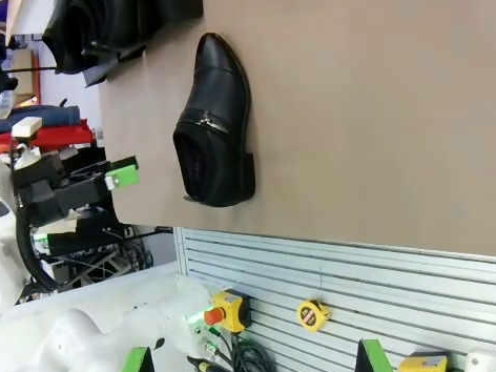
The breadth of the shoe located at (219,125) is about 4 inches.
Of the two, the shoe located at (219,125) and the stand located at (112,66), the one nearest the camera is the shoe.
